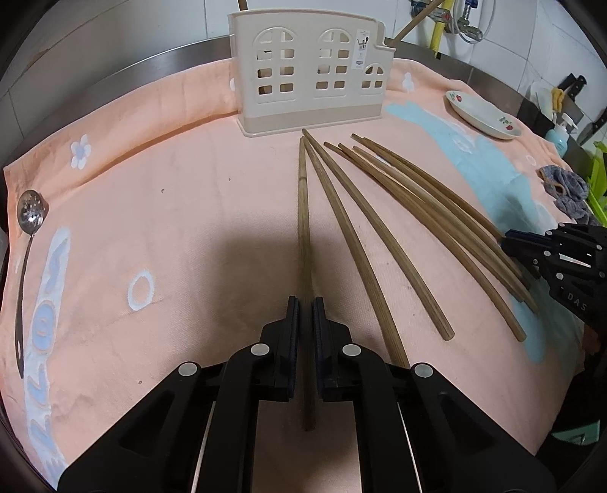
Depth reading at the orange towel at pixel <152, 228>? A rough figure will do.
16 centimetres
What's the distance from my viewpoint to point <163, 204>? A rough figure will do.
17 centimetres
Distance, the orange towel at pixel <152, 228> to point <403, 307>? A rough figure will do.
19 centimetres
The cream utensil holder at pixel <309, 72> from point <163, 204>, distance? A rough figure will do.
19 centimetres
